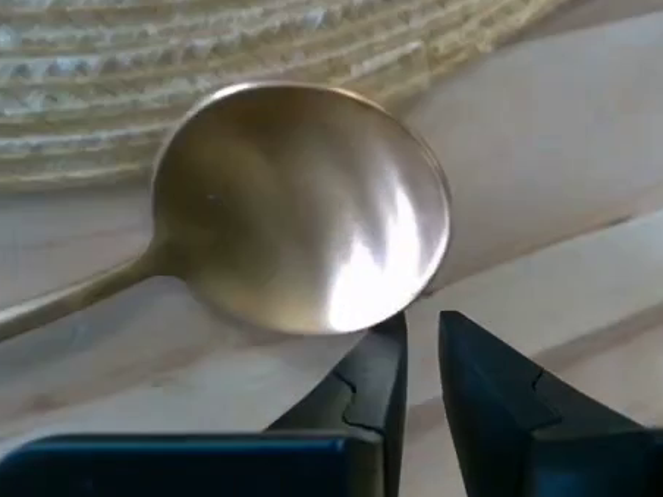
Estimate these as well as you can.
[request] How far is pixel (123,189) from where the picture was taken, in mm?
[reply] Approximately 95mm
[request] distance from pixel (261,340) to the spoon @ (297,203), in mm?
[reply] Approximately 38mm
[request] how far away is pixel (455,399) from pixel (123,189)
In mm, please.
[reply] Approximately 74mm
